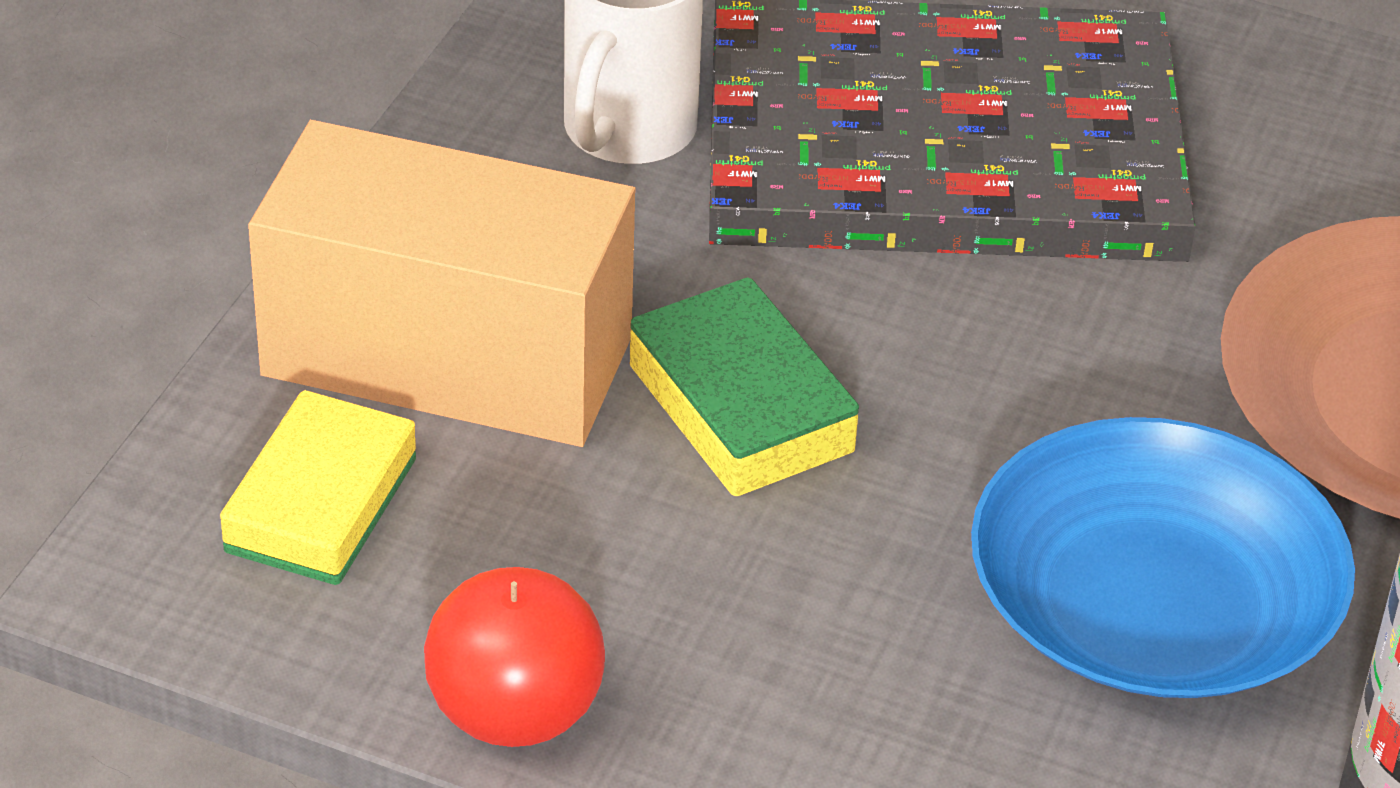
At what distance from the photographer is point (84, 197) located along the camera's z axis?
2752mm

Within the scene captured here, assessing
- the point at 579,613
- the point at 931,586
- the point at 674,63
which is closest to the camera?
the point at 579,613

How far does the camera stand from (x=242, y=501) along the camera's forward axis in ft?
4.975

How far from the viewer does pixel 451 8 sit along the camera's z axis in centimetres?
295.6

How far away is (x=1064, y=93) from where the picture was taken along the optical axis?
1756mm

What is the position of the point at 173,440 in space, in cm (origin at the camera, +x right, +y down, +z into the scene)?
(-25.3, 2.2, 158.0)

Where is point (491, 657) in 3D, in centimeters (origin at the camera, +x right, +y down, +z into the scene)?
(-8.9, 11.2, 140.1)

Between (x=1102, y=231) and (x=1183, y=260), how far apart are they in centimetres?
4.7

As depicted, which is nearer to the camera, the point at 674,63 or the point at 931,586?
the point at 931,586

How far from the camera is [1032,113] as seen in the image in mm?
1743

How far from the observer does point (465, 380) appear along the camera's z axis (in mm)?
1577

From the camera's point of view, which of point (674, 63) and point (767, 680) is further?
point (674, 63)

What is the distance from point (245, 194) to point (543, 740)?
1.403 m

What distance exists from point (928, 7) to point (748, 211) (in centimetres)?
20.1

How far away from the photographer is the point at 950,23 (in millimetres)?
1797

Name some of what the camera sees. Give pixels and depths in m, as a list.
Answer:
- sponge [319,487]: 1.524 m
- bowl [1162,557]: 1.541 m

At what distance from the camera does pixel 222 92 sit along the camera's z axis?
2.859 m

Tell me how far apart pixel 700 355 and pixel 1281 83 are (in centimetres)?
41.7
